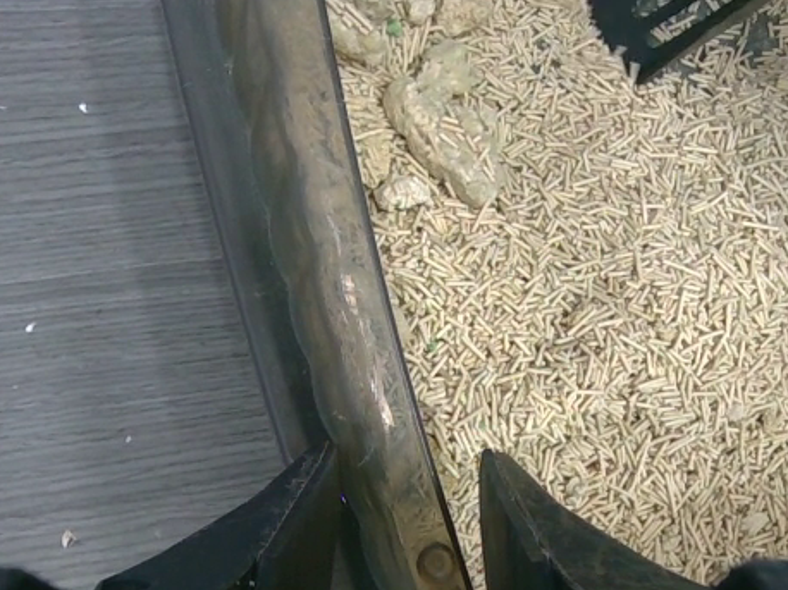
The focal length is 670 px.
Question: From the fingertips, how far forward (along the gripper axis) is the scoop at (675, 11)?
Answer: Roughly 17.6 centimeters.

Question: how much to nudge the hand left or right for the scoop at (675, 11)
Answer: Right by 9.6 centimeters.

